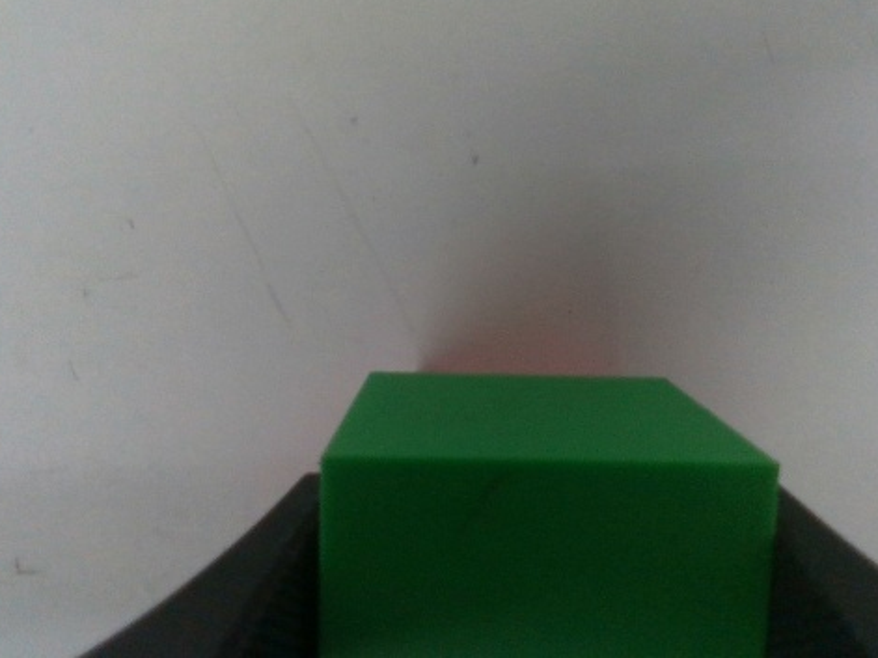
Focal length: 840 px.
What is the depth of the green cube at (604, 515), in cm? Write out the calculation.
Actual span ≈ 5.2 cm
Edges: (321, 515), (774, 515)
Span in the image = 774 - 321 = 453 px
Distance from the camera = focal length * actual span / span in the image = 840 * 5.2 / 453 = 9.6 cm
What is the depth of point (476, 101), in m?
0.195
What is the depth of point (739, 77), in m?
0.195
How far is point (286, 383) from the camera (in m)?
0.198
